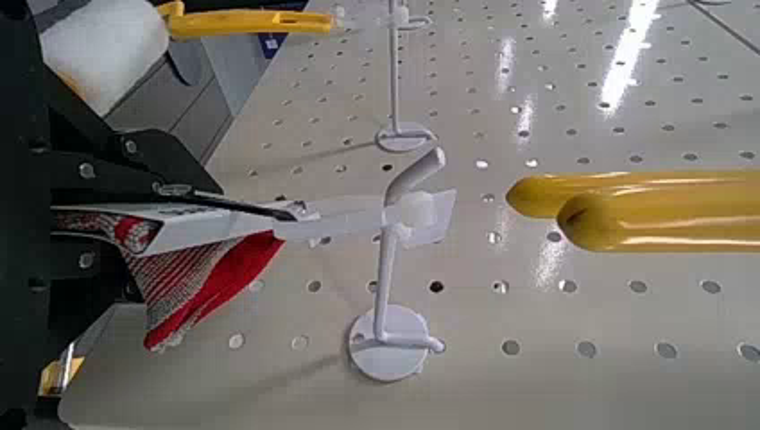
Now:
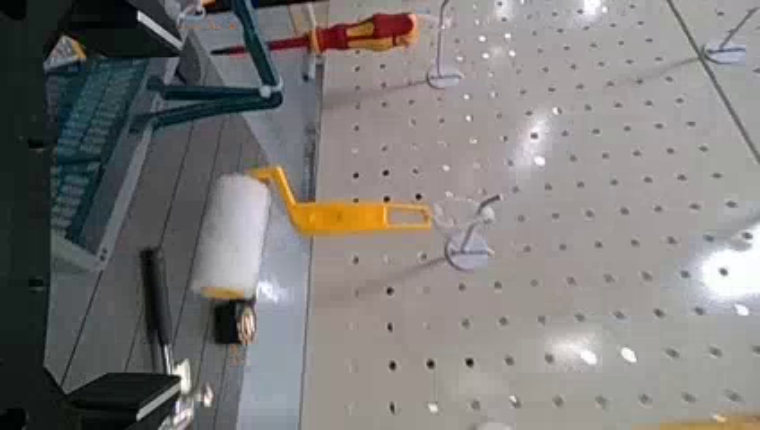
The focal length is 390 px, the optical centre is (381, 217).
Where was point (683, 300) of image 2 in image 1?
hidden
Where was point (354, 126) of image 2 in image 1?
[308, 54]
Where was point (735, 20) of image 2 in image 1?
out of view
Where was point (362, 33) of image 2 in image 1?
out of view
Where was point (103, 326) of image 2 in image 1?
out of view
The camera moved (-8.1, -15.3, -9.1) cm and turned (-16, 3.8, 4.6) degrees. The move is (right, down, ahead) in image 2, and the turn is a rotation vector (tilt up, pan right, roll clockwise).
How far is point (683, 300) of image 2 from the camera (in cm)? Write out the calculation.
In image 1: hidden, so can't triangulate
Depth by eye ≈ 29.2 cm
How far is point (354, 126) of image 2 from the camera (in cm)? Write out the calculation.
In image 1: (308, 54)
Lens distortion: small
Corrected for the turn = (308, 54) rotated by (16, -3.8, -4.6) degrees = (244, -90)
Parallax in y = -90 - 126 = -216 px
Pixels from centre = -90 - 217 = -307 px
Depth = (focal length × move down - pixels from centre × move ahead) / parallax = (390 × (-15.3) - (-307) × (-9.1)) / (-216) = (-5967 - 2793.7) / (-216) = -8760.7 / (-216) = 40.6 cm
